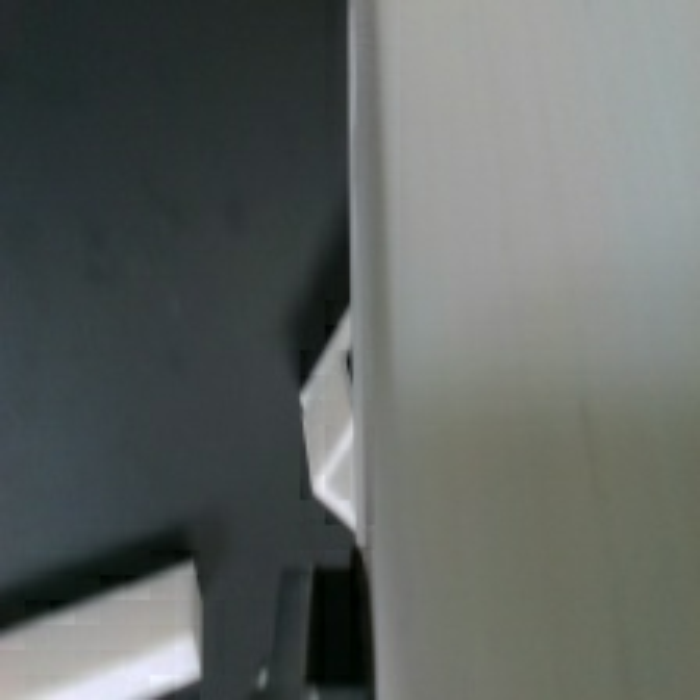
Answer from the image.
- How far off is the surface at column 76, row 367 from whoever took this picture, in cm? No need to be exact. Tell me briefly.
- Looks like 23 cm.
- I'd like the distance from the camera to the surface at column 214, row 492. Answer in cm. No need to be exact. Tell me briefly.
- It's about 27 cm away.
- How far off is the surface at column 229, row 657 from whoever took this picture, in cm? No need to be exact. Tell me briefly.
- Around 31 cm.
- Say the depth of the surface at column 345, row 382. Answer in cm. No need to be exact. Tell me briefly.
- 27 cm from the camera.
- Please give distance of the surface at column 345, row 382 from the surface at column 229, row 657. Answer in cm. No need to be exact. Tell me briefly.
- Around 13 cm.
